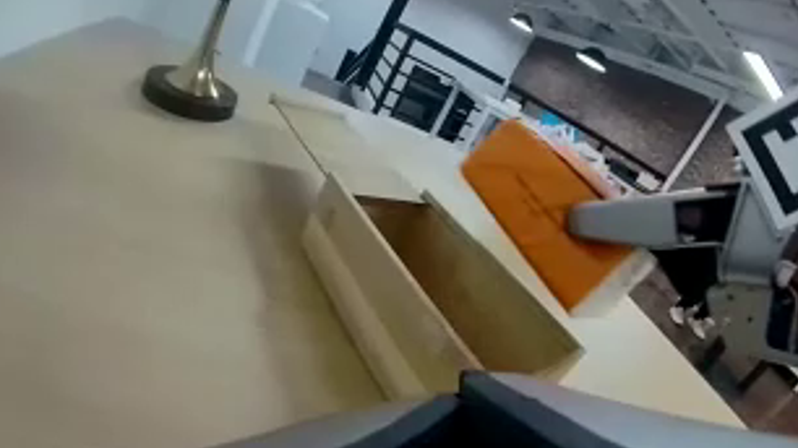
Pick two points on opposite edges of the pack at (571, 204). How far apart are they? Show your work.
Actual size ≈ 8.2 cm
Edges: (517, 244), (605, 180)
Size in the image = √((605 − 517)² + (244 − 180)²) = 109 px
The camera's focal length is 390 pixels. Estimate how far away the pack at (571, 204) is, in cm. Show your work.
Distance = focal length × actual size / size in the image = 390 × 8.2 / 109 = 29.3 cm
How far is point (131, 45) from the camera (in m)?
0.525
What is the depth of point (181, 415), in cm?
16.8
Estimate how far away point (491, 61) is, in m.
4.837
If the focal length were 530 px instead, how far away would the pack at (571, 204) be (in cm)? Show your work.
Distance = focal length × actual size / size in the image = 530 × 8.2 / 109 = 39.9 cm
